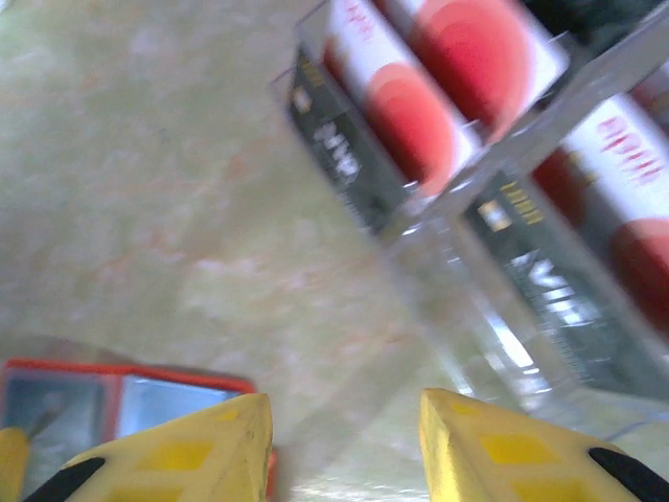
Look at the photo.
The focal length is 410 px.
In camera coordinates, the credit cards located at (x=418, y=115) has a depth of 0.151 m.
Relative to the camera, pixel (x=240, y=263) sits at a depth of 0.225 m.
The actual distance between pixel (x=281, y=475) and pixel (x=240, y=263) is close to 0.113 m.
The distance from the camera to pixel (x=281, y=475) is 0.208 m.
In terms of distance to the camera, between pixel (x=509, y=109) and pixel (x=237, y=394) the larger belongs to pixel (x=237, y=394).
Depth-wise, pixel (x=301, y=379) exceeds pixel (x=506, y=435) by 0.141 m.
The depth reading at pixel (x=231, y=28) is 0.242 m.
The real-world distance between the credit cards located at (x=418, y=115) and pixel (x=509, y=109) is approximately 0.034 m.
